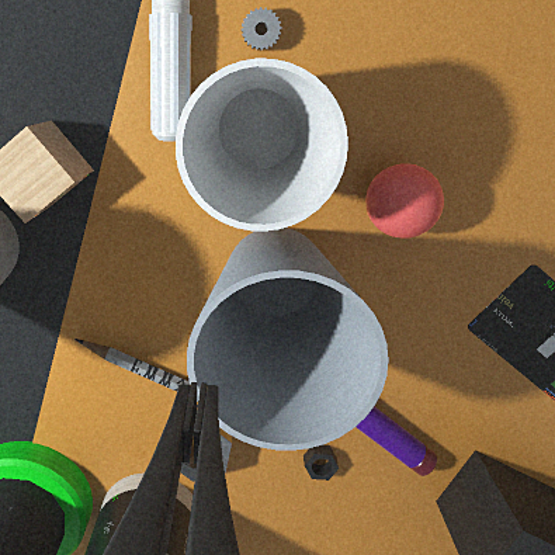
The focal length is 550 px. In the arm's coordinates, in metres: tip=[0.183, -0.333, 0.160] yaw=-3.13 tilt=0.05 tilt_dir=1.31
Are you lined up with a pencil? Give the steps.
Pencil: at (135, 366)
Spot straight below the gripper: (226, 224)
Gap right in the picture ≈ -0.055 m
Gap up in the picture ≈ -0.090 m
Picture right, in the arm's axes = (cos(yaw), sin(yaw)) = (cos(-3.13), sin(-3.13)) = (-1.000, -0.012)
Picture up, in the arm's axes = (-sin(yaw), cos(yaw)) = (0.012, -1.000)
Move = gap right × picture right + gap up × picture up = -0.055 × (-1.000, -0.012) + (-0.090) × (0.012, -1.000) = (0.054, 0.091) m
Goal = tip + move = (0.183, -0.333) + (0.054, 0.091) = (0.237, -0.242) m
Distance to move = √(0.054² + 0.091²) = 0.106 m
Lined up (within 0.02 m)? 0.106 ≥ 0.02, so no
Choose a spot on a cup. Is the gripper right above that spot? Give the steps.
Cup: at (262, 145)
Spot straight below the gripper: (226, 224)
Gap right in the picture ≈ 0.019 m
Gap up in the picture ≈ 0.047 m
Picture right, in the arm's axes = (cos(yaw), sin(yaw)) = (cos(-3.13), sin(-3.13)) = (-1.000, -0.012)
Picture up, in the arm's axes = (-sin(yaw), cos(yaw)) = (0.012, -1.000)
Move = gap right × picture right + gap up × picture up = 0.019 × (-1.000, -0.012) + 0.047 × (0.012, -1.000) = (-0.018, -0.047) m
Goal = tip + move = (0.183, -0.333) + (-0.018, -0.047) = (0.165, -0.380) m
Distance to move = √((-0.018)² + (-0.047)²) = 0.050 m
Lined up (within 0.02 m)? 0.050 ≥ 0.02, so no
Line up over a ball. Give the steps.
Ball: at (405, 201)
Spot straight below the gripper: (226, 224)
Gap right in the picture ≈ 0.090 m
Gap up in the picture ≈ 0.025 m
Picture right, in the arm's axes = (cos(yaw), sin(yaw)) = (cos(-3.13), sin(-3.13)) = (-1.000, -0.012)
Picture up, in the arm's axes = (-sin(yaw), cos(yaw)) = (0.012, -1.000)
Move = gap right × picture right + gap up × picture up = 0.090 × (-1.000, -0.012) + 0.025 × (0.012, -1.000) = (-0.090, -0.026) m
Goal = tip + move = (0.183, -0.333) + (-0.090, -0.026) = (0.093, -0.359) m
Distance to move = √((-0.090)² + (-0.026)²) = 0.094 m
Lined up to begin with (within 0.02 m)? 0.094 ≥ 0.02, so no
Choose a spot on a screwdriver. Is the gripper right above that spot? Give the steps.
Screwdriver: at (169, 48)
Spot straight below the gripper: (226, 224)
Gap right in the picture ≈ -0.031 m
Gap up in the picture ≈ 0.096 m
Picture right, in the arm's axes = (cos(yaw), sin(yaw)) = (cos(-3.13), sin(-3.13)) = (-1.000, -0.012)
Picture up, in the arm's axes = (-sin(yaw), cos(yaw)) = (0.012, -1.000)
Move = gap right × picture right + gap up × picture up = -0.031 × (-1.000, -0.012) + 0.096 × (0.012, -1.000) = (0.032, -0.096) m
Goal = tip + move = (0.183, -0.333) + (0.032, -0.096) = (0.215, -0.429) m
Distance to move = √(0.032² + (-0.096)²) = 0.101 m
Lined up (within 0.02 m)? 0.101 ≥ 0.02, so no
